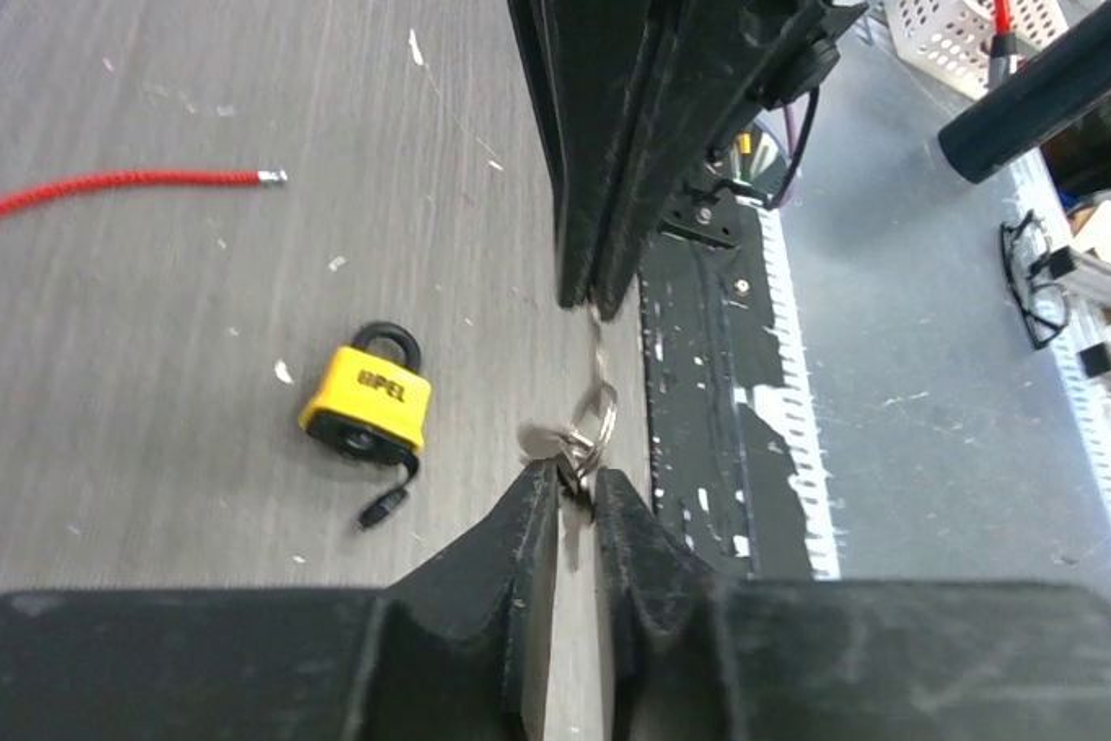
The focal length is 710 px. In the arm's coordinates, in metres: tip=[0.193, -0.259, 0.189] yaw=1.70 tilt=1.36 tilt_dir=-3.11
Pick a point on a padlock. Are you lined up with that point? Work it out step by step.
Padlock: at (367, 407)
Where the gripper would land if lowered straight down: (388, 612)
Offset right in the picture ≈ -0.025 m
Offset up in the picture ≈ 0.077 m
Picture right, in the arm's axes = (cos(yaw), sin(yaw)) = (cos(1.70), sin(1.70)) = (-0.129, 0.992)
Picture up, in the arm's axes = (-sin(yaw), cos(yaw)) = (-0.992, -0.129)
Move = offset right · picture right + offset up · picture up = -0.025 · (-0.129, 0.992) + 0.077 · (-0.992, -0.129) = (-0.073, -0.035) m
Target = tip + move = (0.193, -0.259) + (-0.073, -0.035) = (0.120, -0.294) m
Length of the move = √((-0.073)² + (-0.035)²) = 0.081 m
Lined up (within 0.02 m)? 0.081 ≥ 0.02, so no
